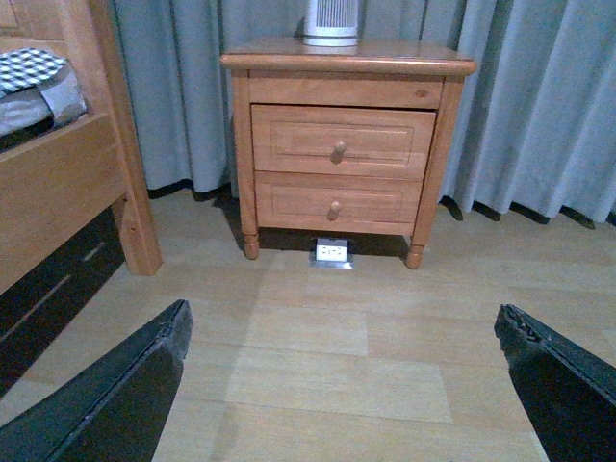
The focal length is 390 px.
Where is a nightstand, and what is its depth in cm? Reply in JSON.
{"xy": [345, 127], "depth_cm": 77.7}
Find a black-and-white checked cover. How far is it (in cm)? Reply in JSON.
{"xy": [26, 67], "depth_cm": 60.8}
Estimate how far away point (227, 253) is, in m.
1.007
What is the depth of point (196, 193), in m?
1.285
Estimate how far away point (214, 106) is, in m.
1.093
